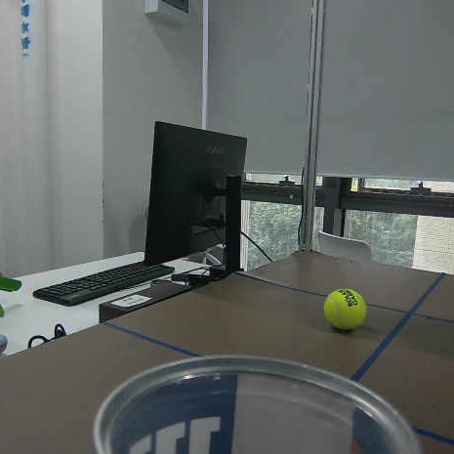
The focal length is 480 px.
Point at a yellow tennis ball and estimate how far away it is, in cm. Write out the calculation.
Position in the image: (344, 306)
Opposite edges: (324, 309), (366, 309)
Apparent size = 366 − 324 = 42 px
Physical size ≈ 6.8 cm
Depth = focal length × physical size / apparent size = 480 × 6.8 / 42 = 77.7 cm
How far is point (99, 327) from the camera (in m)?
0.77
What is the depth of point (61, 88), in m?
2.56
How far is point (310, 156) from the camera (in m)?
1.41
